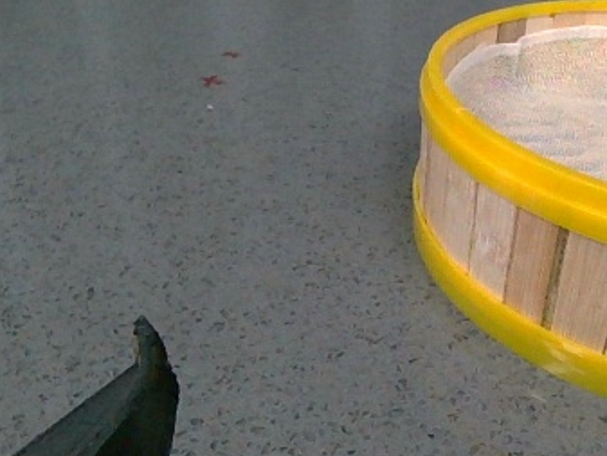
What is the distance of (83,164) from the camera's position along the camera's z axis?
0.342m

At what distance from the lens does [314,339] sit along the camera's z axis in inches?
9.17

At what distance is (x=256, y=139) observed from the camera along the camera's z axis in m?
0.361

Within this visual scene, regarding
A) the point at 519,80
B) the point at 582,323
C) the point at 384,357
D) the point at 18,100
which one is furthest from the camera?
the point at 18,100

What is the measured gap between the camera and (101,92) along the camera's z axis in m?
0.413

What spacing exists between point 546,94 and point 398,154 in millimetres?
75

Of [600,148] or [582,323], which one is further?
[600,148]

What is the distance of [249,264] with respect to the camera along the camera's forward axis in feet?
0.886

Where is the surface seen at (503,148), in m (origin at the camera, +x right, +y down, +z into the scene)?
(0.058, -0.023, 0.202)

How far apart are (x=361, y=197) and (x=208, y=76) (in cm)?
16.5

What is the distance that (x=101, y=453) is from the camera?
0.082m

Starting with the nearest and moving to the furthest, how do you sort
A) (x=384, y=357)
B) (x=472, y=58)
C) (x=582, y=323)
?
(x=582, y=323), (x=384, y=357), (x=472, y=58)

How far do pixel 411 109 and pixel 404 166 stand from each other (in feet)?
0.219

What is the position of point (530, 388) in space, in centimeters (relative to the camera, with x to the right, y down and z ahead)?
(6.8, 4.8, 20.9)

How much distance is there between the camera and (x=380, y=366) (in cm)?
22.1

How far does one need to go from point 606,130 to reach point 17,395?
0.242 metres

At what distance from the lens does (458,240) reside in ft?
0.768

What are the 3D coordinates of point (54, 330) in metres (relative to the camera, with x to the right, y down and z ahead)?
(-0.078, 0.033, 0.242)

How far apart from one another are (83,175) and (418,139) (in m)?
0.157

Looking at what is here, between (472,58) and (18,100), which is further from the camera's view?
(18,100)

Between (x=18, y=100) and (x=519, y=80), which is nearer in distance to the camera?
(x=519, y=80)

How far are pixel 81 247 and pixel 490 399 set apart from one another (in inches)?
6.41

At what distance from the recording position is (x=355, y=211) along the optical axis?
300 millimetres
